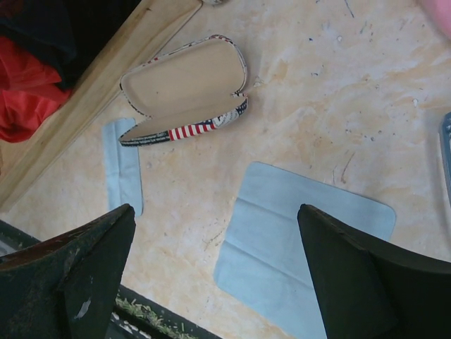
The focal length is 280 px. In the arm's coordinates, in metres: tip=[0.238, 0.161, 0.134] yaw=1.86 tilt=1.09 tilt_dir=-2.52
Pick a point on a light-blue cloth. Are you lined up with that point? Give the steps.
Light-blue cloth: pixel (262, 268)
Going straight down, the gripper lands at: (291, 208)
Gap right in the picture ≈ -0.031 m
Gap up in the picture ≈ -0.058 m
Picture right, in the arm's axes = (cos(yaw), sin(yaw)) = (cos(1.86), sin(1.86)) = (-0.285, 0.958)
Picture up, in the arm's axes = (-sin(yaw), cos(yaw)) = (-0.958, -0.285)
Move = gap right × picture right + gap up × picture up = -0.031 × (-0.285, 0.958) + (-0.058) × (-0.958, -0.285) = (0.064, -0.013) m
New position = tip + move = (0.238, 0.161) + (0.064, -0.013) = (0.302, 0.148) m
Distance to move = √(0.064² + (-0.013)²) = 0.065 m
Lined up (within 0.02 m)? 0.065 ≥ 0.02, so no
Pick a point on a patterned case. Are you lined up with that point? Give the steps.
Patterned case: pixel (201, 127)
Going straight down, the gripper lands at: (291, 208)
Gap right in the picture ≈ -0.064 m
Gap up in the picture ≈ 0.072 m
Picture right, in the arm's axes = (cos(yaw), sin(yaw)) = (cos(1.86), sin(1.86)) = (-0.285, 0.958)
Picture up, in the arm's axes = (-sin(yaw), cos(yaw)) = (-0.958, -0.285)
Move = gap right × picture right + gap up × picture up = -0.064 × (-0.285, 0.958) + 0.072 × (-0.958, -0.285) = (-0.051, -0.082) m
New position = tip + move = (0.238, 0.161) + (-0.051, -0.082) = (0.187, 0.079) m
Distance to move = √((-0.051)² + (-0.082)²) = 0.097 m
Lined up (within 0.02 m)? 0.097 ≥ 0.02, so no
